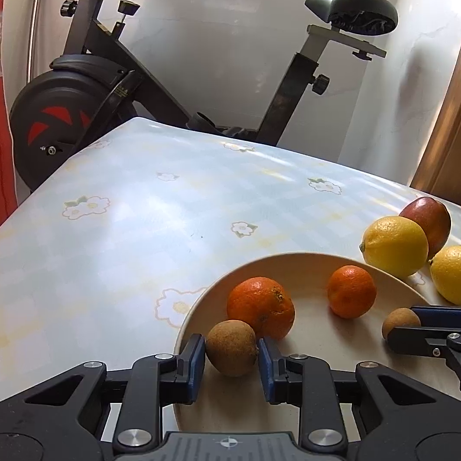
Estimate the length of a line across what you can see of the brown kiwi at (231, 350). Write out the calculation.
Real span ≈ 2.8 cm
Opposite edges: (229, 319), (234, 377)
Span in pixels = √((234 - 229)² + (377 - 319)²) = 58 px
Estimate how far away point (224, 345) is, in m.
0.14
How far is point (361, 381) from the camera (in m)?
0.09
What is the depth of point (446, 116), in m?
0.45
